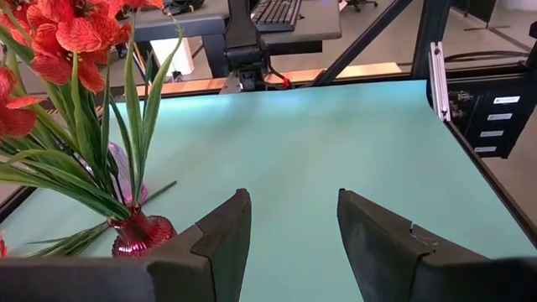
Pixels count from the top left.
Estimate how far the red vase sits to the left or right of the gripper tips.
Answer:
Left: 12.9 cm.
How far ahead, along the approach direction, is the red vase from the gripper fingers?
Answer:
11.6 cm.
